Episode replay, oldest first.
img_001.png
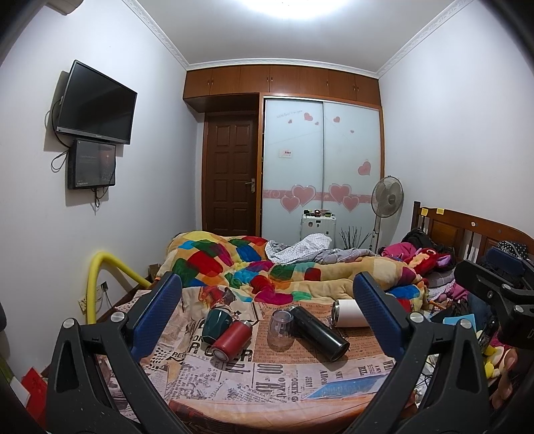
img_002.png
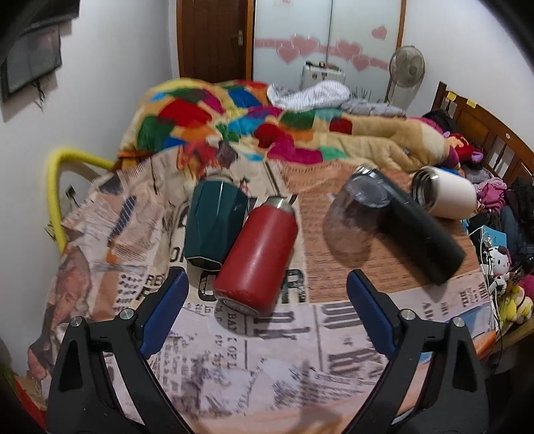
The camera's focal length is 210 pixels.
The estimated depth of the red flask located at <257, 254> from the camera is 0.6 ft.
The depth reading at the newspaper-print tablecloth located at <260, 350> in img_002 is 0.6 ft.
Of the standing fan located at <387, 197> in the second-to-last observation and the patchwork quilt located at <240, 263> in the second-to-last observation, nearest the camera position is the patchwork quilt.
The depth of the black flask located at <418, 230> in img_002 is 0.7 ft.
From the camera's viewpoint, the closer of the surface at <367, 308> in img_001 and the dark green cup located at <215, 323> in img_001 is the surface at <367, 308> in img_001.
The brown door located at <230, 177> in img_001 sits 9.8 ft from the camera.
